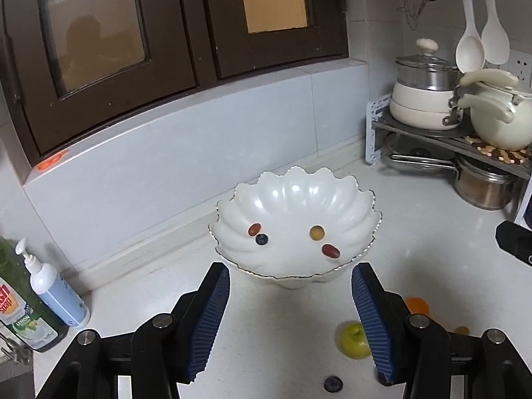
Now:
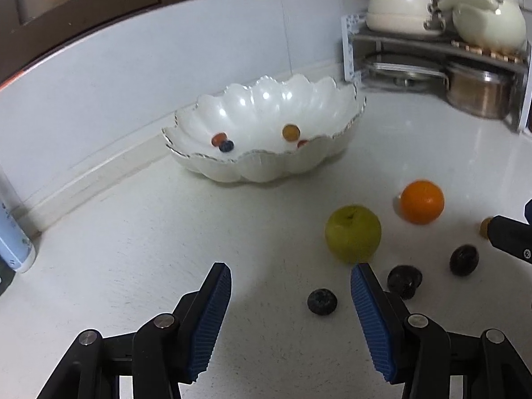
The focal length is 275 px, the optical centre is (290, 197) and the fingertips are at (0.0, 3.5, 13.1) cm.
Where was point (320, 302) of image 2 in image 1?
[332, 386]
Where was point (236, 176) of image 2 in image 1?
[269, 275]
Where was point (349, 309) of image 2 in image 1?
[350, 389]
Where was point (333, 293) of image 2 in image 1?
[341, 380]
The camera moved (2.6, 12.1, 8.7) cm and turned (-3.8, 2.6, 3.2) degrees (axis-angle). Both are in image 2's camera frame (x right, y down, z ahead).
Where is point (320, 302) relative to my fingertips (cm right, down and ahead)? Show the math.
Same point in image 1: (332, 386)
Lens distortion: too large to triangulate
Depth by eye ≈ 19.4 cm
Right of the camera ≈ 2.2 cm
Down from the camera ≈ 7.8 cm
From the fingertips = (right, down, depth) − fingertips = (2.2, 7.8, 19.4) − (0.0, 3.5, 13.1) = (2.2, 4.3, 6.3) cm
Between the fingers? no
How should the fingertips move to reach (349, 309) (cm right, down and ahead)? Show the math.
Same point in image 1: (350, 389)
Lens distortion: too large to triangulate
Depth by eye ≈ 20.0 cm
Right of the camera ≈ 4.7 cm
Down from the camera ≈ 8.8 cm
From the fingertips = (right, down, depth) − fingertips = (4.7, 8.8, 20.0) − (0.0, 3.5, 13.1) = (4.7, 5.3, 6.9) cm
Between the fingers? no
